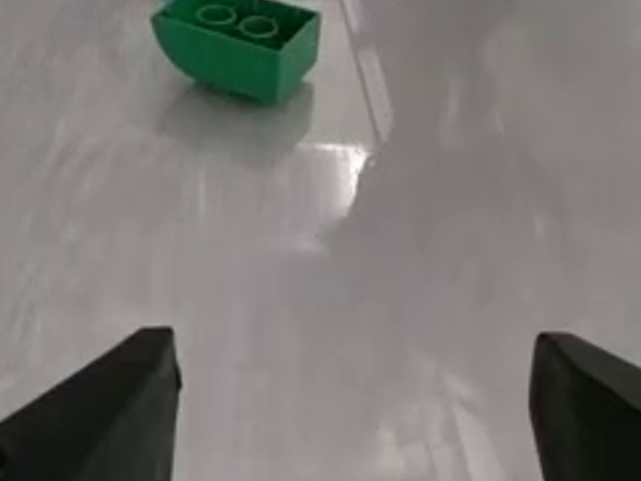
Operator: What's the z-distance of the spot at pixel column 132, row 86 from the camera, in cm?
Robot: Approximately 29.2 cm.
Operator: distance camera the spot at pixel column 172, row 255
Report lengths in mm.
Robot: Approximately 234 mm.
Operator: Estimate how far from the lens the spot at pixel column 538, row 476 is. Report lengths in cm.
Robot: Approximately 19.4 cm.
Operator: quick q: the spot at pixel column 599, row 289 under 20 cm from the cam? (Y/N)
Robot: N.
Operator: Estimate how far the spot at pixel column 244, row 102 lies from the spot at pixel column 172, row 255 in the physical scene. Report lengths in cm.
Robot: Approximately 7.7 cm.
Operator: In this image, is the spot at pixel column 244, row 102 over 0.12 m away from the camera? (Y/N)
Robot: Y.
